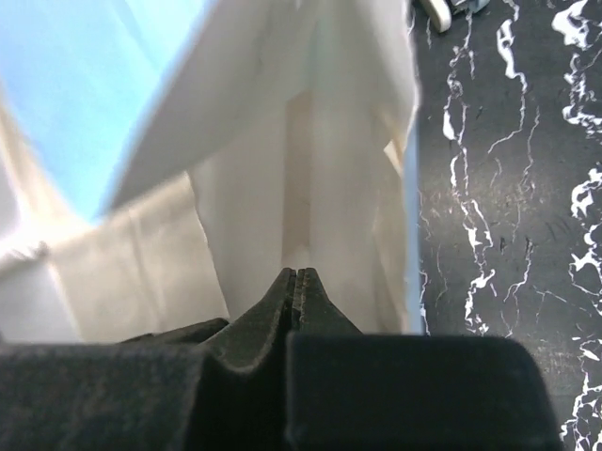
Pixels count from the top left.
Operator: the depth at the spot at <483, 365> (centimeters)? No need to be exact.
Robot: Somewhere near 3 cm.
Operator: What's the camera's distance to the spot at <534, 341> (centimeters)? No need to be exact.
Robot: Close to 33 cm.
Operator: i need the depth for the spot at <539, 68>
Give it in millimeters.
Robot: About 343 mm from the camera.
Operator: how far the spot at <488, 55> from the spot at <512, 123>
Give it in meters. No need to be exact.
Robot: About 0.06 m, straight-line.
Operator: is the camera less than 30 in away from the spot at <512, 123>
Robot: yes
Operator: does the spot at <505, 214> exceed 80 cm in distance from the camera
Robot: no
